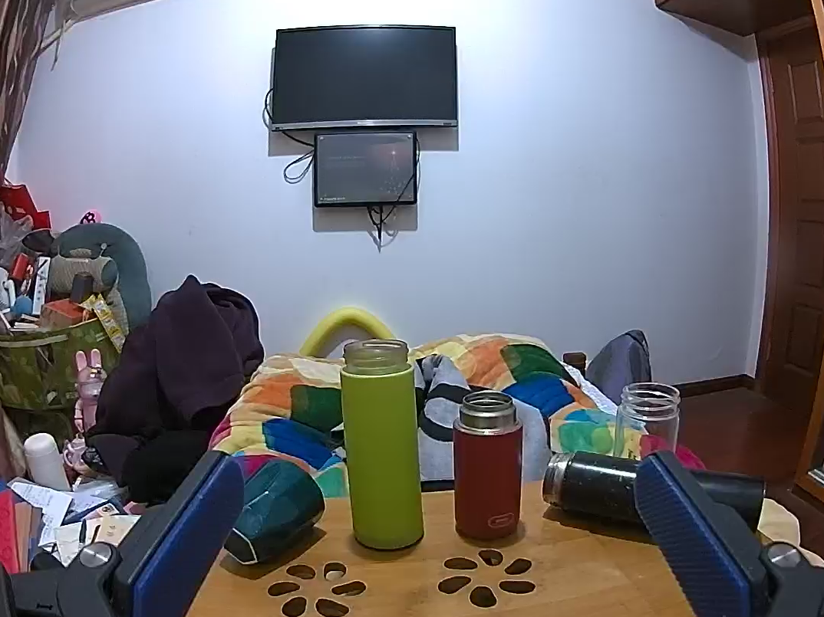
Estimate depth: the green bottle. Round it.
The camera is 36 cm from the green bottle.
Can you measure the red steel tumbler at 485,428 to the green bottle at 378,376? Round it.
Roughly 10 cm.
For this image, determine the depth of the red steel tumbler. Round it.
Its depth is about 38 cm.
Is the breadth of the green bottle smaller than 10 cm? Answer yes or no.
yes
